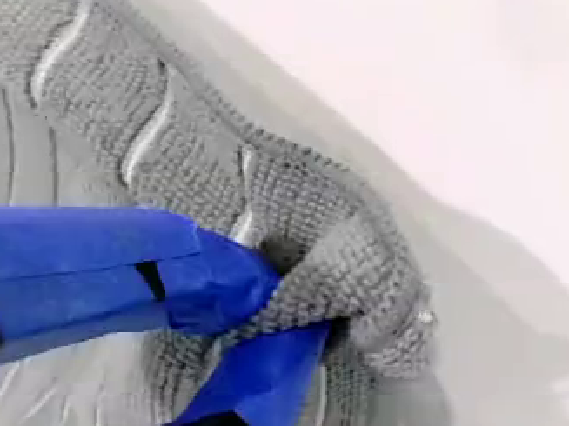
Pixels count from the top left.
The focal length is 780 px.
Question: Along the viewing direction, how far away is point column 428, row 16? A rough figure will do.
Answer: ~18 centimeters

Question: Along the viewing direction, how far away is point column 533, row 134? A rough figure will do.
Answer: ~17 centimeters

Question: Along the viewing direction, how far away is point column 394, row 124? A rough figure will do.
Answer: ~18 centimeters

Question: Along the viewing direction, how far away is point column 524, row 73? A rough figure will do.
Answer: ~16 centimeters

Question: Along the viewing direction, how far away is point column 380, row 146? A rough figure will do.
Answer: ~18 centimeters

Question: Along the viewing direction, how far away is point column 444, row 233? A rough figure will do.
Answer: ~18 centimeters

